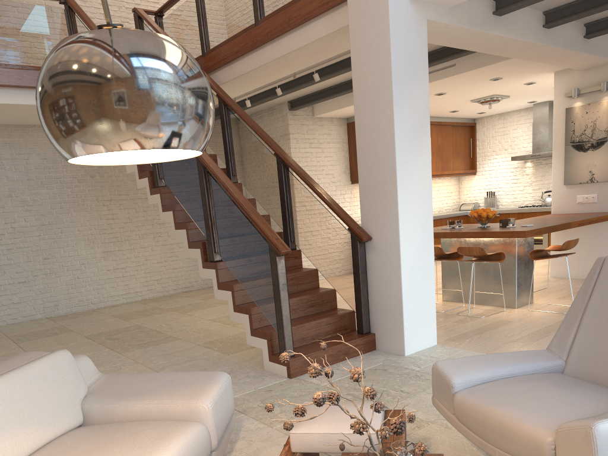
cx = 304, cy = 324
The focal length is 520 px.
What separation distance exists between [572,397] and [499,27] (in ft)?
13.1

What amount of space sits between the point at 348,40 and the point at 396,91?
1.30m

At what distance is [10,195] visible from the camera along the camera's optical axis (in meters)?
7.59

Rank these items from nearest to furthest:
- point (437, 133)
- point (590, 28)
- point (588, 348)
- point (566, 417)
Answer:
1. point (566, 417)
2. point (588, 348)
3. point (590, 28)
4. point (437, 133)

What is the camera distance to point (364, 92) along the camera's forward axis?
4281 millimetres

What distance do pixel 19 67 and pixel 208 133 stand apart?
6716mm

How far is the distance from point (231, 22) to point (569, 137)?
183 inches

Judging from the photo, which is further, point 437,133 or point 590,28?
point 437,133

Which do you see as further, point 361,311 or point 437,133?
point 437,133

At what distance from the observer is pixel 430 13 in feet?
13.8

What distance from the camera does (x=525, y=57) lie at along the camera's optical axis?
18.9 feet

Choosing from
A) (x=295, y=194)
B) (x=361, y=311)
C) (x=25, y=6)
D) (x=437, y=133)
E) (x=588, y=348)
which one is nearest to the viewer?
(x=588, y=348)

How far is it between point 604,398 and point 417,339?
7.77 ft

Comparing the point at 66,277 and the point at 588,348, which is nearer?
the point at 588,348

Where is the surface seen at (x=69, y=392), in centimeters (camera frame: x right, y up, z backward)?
(-118, -34, -262)

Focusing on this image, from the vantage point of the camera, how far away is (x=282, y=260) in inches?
161

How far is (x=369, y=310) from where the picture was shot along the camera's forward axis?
4776 mm

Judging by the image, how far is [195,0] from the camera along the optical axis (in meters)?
6.31

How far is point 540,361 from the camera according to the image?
269 cm

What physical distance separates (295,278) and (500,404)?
119 inches

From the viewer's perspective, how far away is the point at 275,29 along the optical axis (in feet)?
17.1

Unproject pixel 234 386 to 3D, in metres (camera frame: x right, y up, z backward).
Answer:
(-0.56, -0.50, -4.18)

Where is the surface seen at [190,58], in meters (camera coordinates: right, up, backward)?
(-0.20, 0.47, -0.92)
